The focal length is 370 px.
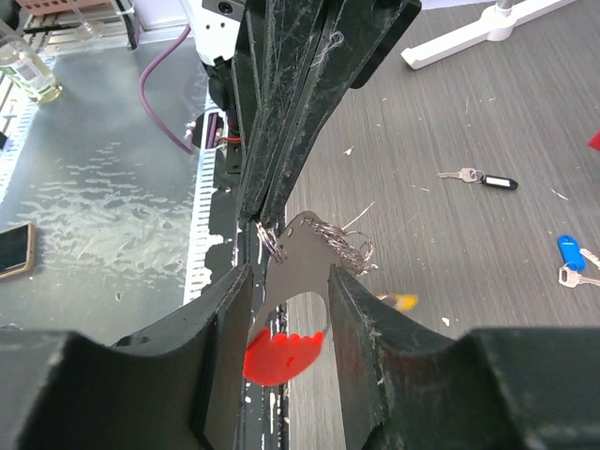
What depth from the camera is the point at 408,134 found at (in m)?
0.56

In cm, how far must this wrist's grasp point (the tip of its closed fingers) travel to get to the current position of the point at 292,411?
32.2

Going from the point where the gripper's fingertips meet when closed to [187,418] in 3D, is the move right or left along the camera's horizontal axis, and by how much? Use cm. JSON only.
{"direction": "left", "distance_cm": 1.7}

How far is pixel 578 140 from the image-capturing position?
0.52 meters

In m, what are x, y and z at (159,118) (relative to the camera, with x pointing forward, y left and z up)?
(0.646, 0.238, 0.195)

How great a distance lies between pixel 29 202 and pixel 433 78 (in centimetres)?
69.8

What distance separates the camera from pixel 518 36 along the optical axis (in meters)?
0.63

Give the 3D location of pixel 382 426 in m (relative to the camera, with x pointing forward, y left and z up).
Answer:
(0.068, -0.016, -0.037)

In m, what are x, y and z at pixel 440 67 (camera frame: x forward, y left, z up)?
(0.620, -0.246, 0.274)

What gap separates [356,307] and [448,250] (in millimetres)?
418

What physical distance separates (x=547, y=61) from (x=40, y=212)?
0.86 meters

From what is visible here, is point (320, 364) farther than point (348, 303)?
Yes

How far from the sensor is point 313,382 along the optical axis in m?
0.42

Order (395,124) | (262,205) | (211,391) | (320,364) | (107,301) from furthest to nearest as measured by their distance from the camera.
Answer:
1. (395,124)
2. (107,301)
3. (320,364)
4. (262,205)
5. (211,391)

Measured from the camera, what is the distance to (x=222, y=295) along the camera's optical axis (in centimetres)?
10.7

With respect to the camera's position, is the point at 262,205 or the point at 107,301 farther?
the point at 107,301

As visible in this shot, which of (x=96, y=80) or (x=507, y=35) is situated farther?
(x=96, y=80)

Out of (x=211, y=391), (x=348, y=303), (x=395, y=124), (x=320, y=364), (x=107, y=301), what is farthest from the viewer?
(x=395, y=124)

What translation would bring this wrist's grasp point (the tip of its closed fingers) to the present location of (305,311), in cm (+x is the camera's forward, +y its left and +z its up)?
(31.2, -1.5, -8.5)

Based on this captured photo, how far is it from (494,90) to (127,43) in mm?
709

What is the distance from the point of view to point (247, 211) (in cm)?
13.3

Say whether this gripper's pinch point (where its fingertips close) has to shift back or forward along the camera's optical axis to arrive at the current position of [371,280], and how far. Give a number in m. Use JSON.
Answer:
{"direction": "forward", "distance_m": 0.319}

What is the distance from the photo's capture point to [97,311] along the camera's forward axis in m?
0.49

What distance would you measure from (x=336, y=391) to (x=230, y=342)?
359mm

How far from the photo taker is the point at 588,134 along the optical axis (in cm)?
52.6

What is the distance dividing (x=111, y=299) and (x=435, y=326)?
42.2cm

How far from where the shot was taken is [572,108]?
0.55 metres
